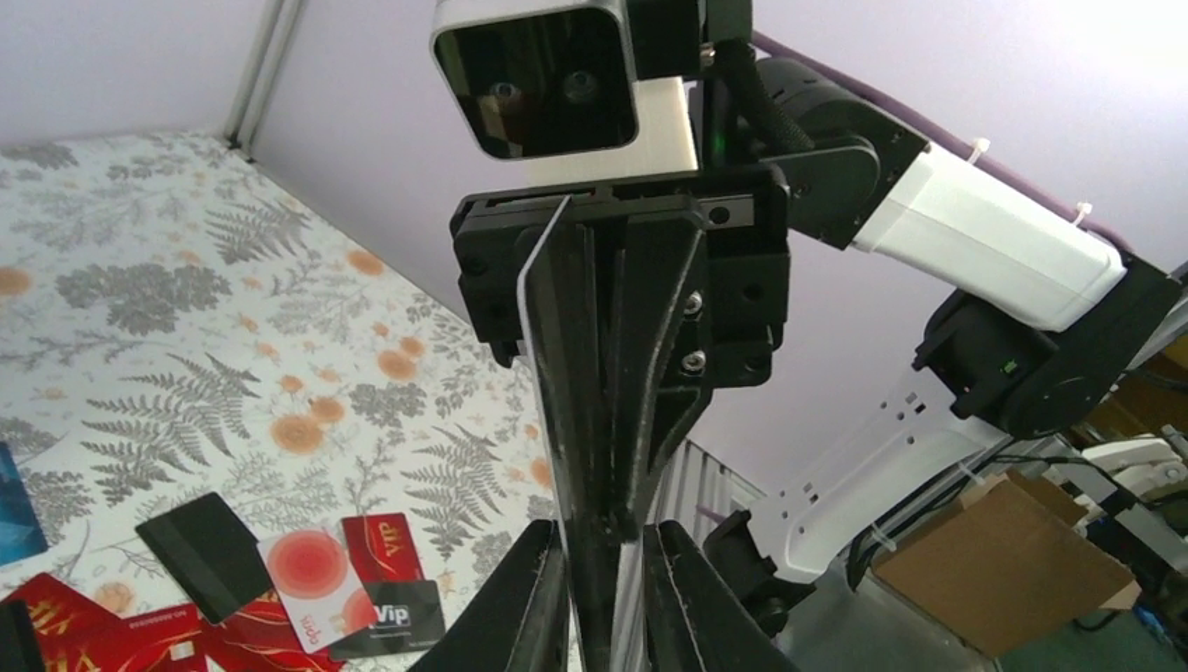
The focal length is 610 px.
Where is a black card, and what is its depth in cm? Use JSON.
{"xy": [199, 539], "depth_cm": 40.0}
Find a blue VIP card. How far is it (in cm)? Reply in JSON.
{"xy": [31, 535], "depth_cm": 35.1}
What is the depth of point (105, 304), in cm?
48.9
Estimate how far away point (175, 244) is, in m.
0.584
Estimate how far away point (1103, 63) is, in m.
0.582
